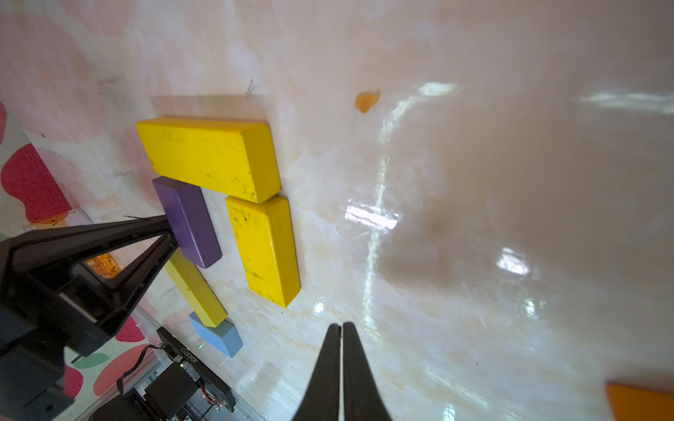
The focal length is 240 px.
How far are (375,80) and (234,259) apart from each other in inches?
5.89

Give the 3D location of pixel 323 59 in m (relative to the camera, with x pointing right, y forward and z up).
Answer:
(-0.004, 0.079, 0.046)

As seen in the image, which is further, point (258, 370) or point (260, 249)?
point (258, 370)

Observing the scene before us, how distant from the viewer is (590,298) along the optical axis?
6.9 centimetres

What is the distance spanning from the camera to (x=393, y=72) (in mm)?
71

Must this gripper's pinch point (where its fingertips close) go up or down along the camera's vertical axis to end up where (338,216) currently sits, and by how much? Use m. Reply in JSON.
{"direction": "up", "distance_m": 0.046}

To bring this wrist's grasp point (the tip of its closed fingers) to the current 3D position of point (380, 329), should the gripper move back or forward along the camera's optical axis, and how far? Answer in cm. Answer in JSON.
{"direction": "forward", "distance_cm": 2.7}

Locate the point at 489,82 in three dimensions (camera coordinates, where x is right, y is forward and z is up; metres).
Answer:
(0.039, 0.061, 0.030)

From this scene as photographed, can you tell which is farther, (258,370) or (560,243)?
(258,370)

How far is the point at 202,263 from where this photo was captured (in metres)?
0.16

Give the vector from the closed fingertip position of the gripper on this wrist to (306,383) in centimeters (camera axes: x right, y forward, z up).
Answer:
(-2.6, 10.3, -8.9)

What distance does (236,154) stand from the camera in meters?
0.10

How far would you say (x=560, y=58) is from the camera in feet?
0.17

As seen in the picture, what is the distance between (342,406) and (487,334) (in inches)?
5.28

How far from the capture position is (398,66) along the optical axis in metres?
0.07

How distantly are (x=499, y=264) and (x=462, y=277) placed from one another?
1.3cm

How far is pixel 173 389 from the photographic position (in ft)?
1.22

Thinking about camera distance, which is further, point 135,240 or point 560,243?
point 135,240

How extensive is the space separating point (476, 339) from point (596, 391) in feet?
0.12

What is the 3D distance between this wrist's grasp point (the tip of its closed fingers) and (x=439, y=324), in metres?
0.04

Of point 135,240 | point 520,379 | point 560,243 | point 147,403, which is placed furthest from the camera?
point 147,403

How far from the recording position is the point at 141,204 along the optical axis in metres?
0.22

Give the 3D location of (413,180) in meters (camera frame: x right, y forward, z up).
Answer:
(0.026, 0.081, 0.008)

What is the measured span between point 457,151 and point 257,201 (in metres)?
0.08

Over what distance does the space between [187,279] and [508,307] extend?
234 mm

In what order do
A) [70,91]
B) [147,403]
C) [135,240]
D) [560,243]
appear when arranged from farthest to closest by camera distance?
[147,403] → [70,91] → [135,240] → [560,243]

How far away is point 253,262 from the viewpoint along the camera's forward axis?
0.418 feet
